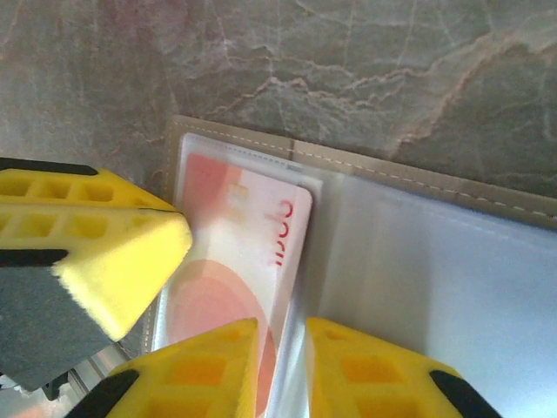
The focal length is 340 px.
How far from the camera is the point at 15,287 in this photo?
82 millimetres

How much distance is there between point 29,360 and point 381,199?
107 mm

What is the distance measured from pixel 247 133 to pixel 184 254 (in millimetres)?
46

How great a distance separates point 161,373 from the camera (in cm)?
6.4

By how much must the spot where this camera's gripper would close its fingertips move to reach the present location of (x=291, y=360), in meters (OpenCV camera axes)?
(0.002, 0.010, 0.007)

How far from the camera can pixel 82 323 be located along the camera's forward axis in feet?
0.31

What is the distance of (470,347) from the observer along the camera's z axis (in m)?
0.07

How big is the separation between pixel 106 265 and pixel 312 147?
0.06 m

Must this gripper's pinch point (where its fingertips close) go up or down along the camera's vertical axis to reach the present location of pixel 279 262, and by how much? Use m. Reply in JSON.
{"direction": "up", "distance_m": 0.019}

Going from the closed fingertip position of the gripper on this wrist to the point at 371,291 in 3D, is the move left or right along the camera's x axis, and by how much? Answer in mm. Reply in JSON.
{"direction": "right", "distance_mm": 21}

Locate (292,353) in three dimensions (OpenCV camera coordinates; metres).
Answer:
(0.003, 0.043, 0.099)

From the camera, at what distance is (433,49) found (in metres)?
0.07

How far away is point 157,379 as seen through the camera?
62 millimetres

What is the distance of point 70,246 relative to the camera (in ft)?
0.29

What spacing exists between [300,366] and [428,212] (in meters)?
0.06

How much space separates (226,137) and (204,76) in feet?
0.07

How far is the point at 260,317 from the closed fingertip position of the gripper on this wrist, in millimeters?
12

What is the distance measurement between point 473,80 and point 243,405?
77mm

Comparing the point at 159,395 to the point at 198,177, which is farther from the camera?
the point at 198,177

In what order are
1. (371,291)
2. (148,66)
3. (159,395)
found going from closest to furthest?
(159,395), (371,291), (148,66)

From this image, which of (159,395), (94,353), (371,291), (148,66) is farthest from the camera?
(148,66)

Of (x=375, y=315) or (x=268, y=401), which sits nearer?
(x=375, y=315)

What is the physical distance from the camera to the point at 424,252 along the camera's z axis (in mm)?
72

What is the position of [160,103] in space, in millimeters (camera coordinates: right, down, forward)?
(-47, -40, 131)

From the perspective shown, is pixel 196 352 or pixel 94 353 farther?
pixel 94 353

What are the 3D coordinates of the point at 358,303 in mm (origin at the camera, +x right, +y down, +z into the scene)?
(19, 24, 85)

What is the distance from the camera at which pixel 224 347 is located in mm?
73
